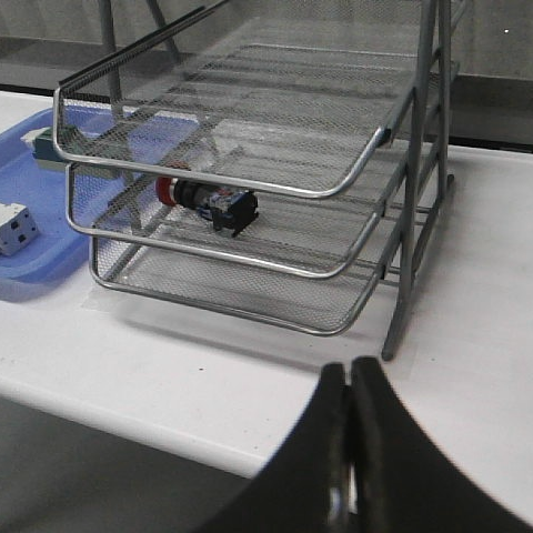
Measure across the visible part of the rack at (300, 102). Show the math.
Real size ~ 36.5 cm
Edge pixels: (58, 150), (449, 182)
Apparent size = sqrt((449 - 58)**2 + (182 - 150)**2) = 392 px
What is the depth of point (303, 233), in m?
0.564
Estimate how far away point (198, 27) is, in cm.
55.5
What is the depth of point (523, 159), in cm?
66.6
